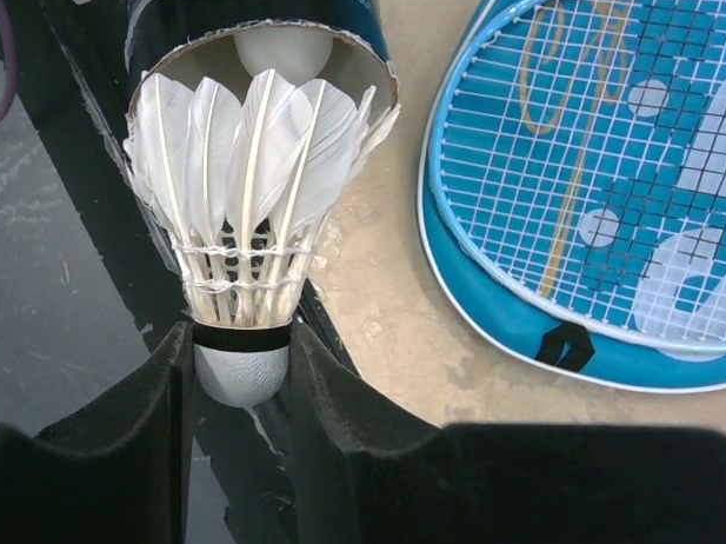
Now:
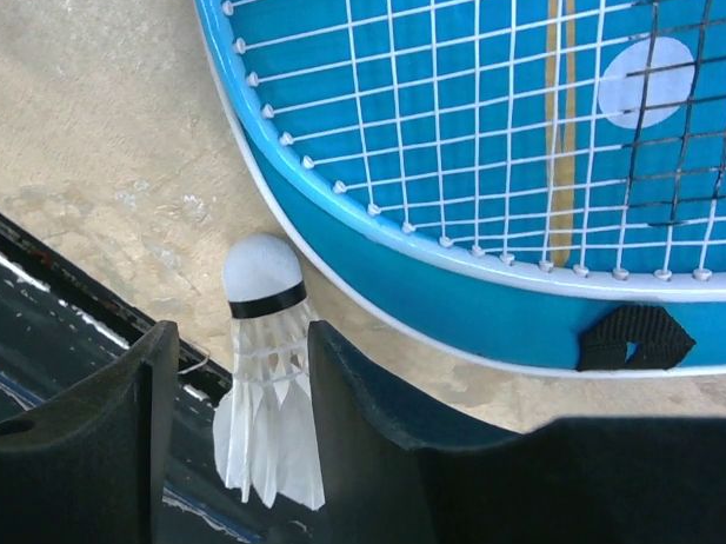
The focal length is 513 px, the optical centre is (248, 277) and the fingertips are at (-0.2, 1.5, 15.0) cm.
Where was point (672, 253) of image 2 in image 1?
[594, 306]
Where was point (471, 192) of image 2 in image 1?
[516, 244]
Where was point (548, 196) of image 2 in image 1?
[548, 259]
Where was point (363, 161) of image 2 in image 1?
[473, 212]
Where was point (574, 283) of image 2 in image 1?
[549, 305]
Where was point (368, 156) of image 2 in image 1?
[477, 210]
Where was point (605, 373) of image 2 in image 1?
[547, 366]
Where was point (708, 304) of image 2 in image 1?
[604, 336]
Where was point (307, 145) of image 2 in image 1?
[451, 195]
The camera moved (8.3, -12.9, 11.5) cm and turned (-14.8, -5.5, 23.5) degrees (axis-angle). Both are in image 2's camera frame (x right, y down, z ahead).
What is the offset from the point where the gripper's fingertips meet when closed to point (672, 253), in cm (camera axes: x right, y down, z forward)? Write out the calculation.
Same point in image 1: (594, 306)
Lens distortion: small
Corrected for the turn = (594, 306) rotated by (14.8, 5.5, -23.5) degrees = (644, 0)
Shift in y = 0 - 253 = -253 px
Pixels from centre = 0 - 277 = -277 px
Depth = (focal length * move down - pixels from centre * move ahead) / shift = (513 * (-12.9) - (-277) * 11.5) / (-253) = (-6617.7 - (-3185.5)) / (-253) = -3432.2 / (-253) = 13.6 cm
Right of the camera ≈ 11.4 cm
Down from the camera ≈ -0.7 cm
From the fingertips = (right, down, depth) - fingertips = (11.4, -0.7, 13.6) - (-0.2, 1.5, 15.0) = (11.6, -2.2, -1.4) cm
Between the fingers? no
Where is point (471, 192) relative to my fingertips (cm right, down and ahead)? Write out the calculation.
Same point in image 1: (516, 244)
Lens distortion: small
Corrected for the turn = (516, 244) rotated by (14.8, 5.5, -23.5) degrees = (537, -31)
Shift in y = -31 - 192 = -223 px
Pixels from centre = -31 - 277 = -308 px
Depth = (focal length * move down - pixels from centre * move ahead) / shift = (513 * (-12.9) - (-308) * 11.5) / (-223) = (-6617.7 - (-3542)) / (-223) = -3075.7 / (-223) = 13.8 cm
Right of the camera = (x - centre x) * depth / focal length = (471 - 248) * 13.8 / 513 = 6.0 cm
Down from the camera = (y - centre y) * depth / focal length = (192 - 277) * 13.8 / 513 = -2.3 cm
From the fingertips = (right, down, depth) - fingertips = (6.0, -2.3, 13.8) - (-0.2, 1.5, 15.0) = (6.2, -3.8, -1.2) cm
Between the fingers? no
